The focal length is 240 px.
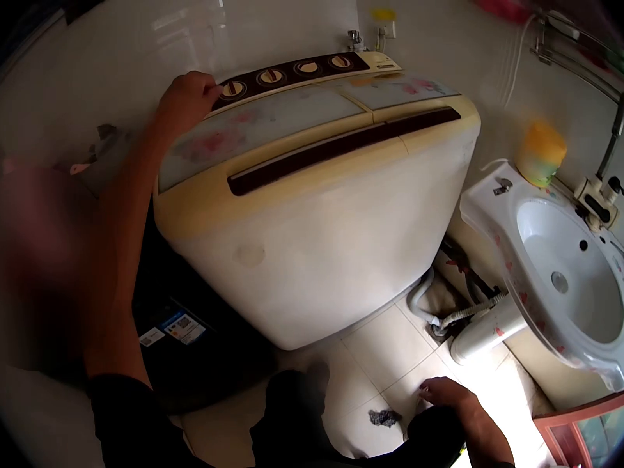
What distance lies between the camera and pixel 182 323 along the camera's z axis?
403 mm

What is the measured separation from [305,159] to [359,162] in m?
0.088

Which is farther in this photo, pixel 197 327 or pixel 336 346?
pixel 336 346

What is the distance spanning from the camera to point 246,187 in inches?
13.28

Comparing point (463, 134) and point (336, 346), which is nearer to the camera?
point (463, 134)

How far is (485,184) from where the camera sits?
1.315ft

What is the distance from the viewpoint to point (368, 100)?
0.446m

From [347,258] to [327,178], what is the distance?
214mm

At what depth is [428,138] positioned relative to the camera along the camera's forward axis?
0.395m

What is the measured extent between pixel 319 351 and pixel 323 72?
1065mm

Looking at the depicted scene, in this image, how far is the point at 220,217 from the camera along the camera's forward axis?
0.334 metres

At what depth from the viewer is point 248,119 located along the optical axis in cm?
43.4

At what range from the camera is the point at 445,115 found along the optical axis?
1.390ft

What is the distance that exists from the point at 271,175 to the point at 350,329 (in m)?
0.860

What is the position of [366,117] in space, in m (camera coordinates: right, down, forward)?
(0.101, -0.218, 0.403)

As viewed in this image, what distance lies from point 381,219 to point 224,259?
1.022 ft

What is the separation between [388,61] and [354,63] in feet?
0.469

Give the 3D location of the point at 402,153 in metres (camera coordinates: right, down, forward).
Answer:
(0.160, -0.143, 0.386)

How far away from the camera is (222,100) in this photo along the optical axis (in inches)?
20.40

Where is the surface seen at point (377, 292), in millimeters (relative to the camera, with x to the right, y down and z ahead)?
(214, 190, 745)
